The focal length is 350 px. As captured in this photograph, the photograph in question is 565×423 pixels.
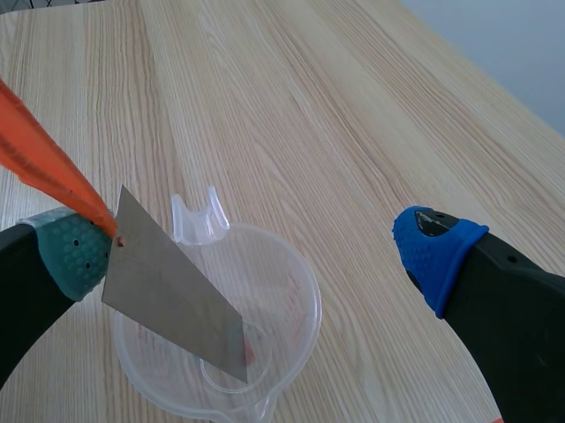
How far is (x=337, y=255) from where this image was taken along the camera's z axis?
278 millimetres

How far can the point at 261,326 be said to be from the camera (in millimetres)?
241

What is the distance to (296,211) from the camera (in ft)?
0.994

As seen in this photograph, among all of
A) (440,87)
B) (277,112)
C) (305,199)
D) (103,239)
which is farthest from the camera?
(440,87)

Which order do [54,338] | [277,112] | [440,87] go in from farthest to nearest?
[440,87] → [277,112] → [54,338]

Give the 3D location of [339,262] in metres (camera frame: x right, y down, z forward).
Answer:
(0.041, 0.042, 0.274)

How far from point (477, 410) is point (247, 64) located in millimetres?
422

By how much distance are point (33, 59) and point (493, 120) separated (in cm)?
56.9

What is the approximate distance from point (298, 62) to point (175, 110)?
17.4cm

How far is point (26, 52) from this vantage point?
44.9 cm

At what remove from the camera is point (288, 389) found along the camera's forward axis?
0.219 meters

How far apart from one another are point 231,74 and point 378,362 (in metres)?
0.360

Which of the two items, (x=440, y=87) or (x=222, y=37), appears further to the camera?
(x=222, y=37)

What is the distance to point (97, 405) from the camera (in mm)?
211

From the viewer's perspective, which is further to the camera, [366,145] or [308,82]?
[308,82]

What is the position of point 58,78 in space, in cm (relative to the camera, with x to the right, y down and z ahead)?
(-28.0, -16.0, 41.6)

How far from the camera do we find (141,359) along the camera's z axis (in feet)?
0.748

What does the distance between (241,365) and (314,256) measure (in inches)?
3.96

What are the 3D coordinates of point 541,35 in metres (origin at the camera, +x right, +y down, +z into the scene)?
(0.394, -0.271, 0.530)

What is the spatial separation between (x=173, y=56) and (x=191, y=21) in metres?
0.098

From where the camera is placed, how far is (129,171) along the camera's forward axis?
1.074ft

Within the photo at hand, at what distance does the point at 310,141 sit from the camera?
357 millimetres
